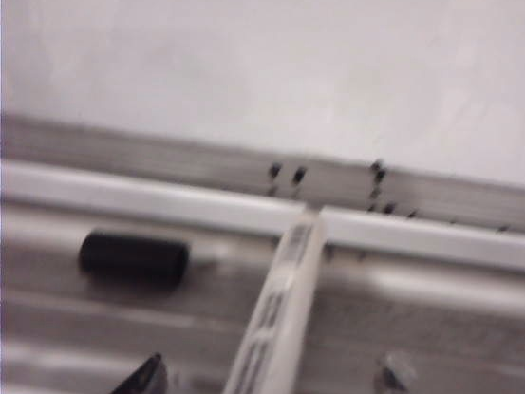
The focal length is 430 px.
[request] If a robot mixed up left and right and fetched what it thought was the right one of the marker at x=276, y=331 and the small black cap at x=134, y=256 in this image, which would it bring, the small black cap at x=134, y=256 or the marker at x=276, y=331?
[reply] the small black cap
[request] If a laser pointer's dot moved from the small black cap at x=134, y=256 to the marker at x=276, y=331 on a screen displaying this picture, would it travel right or left?
[reply] right
[request] Scanning the photo from top to bottom, do you reach the small black cap at x=134, y=256 after the marker at x=276, y=331?
[reply] no
